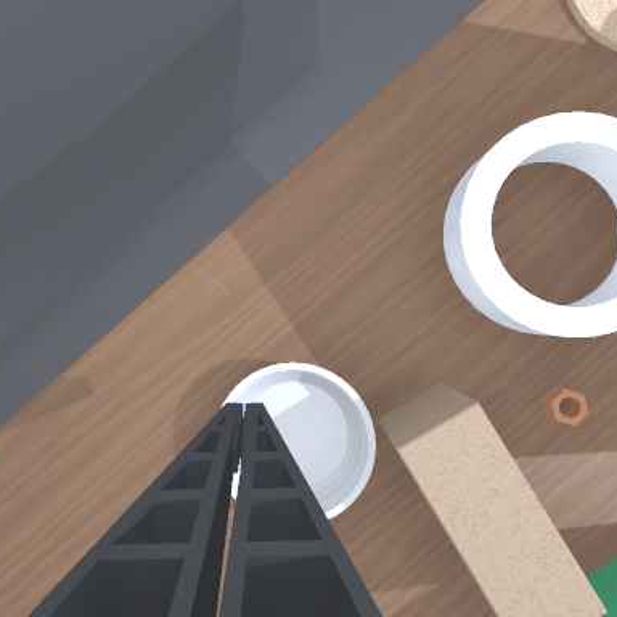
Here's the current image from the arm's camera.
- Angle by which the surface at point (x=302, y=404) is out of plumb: 90 deg
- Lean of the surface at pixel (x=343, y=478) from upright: 33 deg
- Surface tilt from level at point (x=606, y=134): 0 deg
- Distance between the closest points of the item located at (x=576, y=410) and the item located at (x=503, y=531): 3.7 cm
